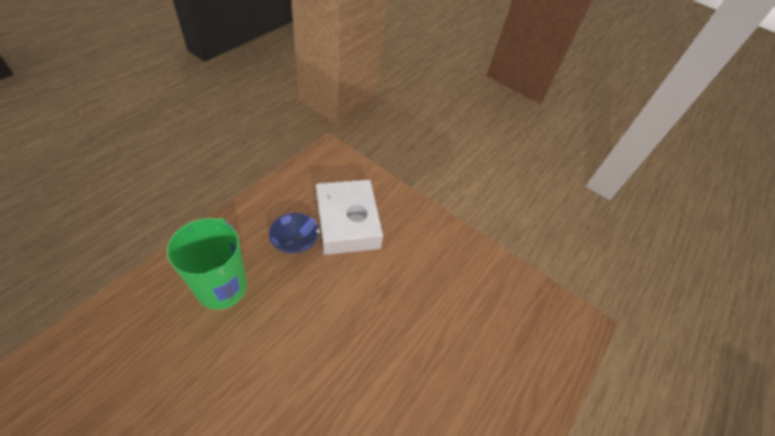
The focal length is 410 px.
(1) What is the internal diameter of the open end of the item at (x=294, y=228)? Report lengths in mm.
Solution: 80 mm
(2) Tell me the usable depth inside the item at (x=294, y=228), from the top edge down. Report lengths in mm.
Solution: 25 mm
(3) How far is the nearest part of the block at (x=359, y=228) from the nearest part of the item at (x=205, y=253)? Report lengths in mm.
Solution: 135 mm
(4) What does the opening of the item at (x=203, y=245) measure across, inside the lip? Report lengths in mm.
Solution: 93 mm
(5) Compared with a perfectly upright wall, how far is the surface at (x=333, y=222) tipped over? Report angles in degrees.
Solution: 90°
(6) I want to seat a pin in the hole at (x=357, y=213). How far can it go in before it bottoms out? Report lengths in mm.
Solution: 28 mm
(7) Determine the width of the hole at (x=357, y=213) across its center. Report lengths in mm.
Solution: 40 mm
